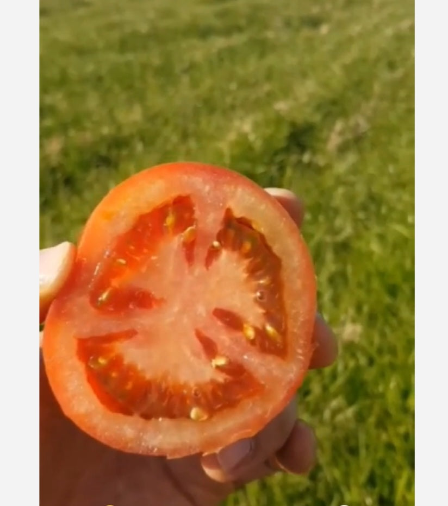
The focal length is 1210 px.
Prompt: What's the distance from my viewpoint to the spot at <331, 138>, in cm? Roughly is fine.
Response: 36 cm

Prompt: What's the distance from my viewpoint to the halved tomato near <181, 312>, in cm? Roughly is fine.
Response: 32 cm

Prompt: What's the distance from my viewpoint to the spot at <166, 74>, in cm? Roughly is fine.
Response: 36 cm

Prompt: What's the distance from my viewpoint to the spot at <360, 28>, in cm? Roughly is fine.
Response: 36 cm

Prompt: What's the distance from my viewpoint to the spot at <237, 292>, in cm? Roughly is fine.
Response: 32 cm

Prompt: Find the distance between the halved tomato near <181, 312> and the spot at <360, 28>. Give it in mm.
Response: 105 mm

